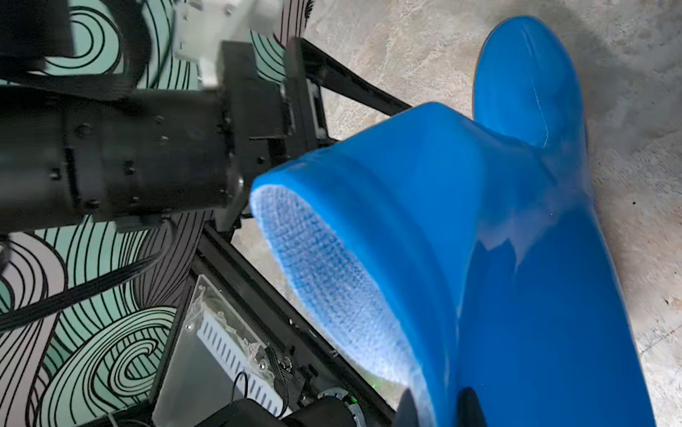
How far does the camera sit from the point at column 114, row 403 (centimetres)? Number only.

65.3

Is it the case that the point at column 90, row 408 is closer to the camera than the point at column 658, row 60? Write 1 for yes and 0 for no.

0

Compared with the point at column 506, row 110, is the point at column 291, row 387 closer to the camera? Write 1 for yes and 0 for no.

0

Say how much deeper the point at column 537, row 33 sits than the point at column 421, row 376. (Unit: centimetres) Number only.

18.6

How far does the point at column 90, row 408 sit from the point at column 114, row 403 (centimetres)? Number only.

2.7

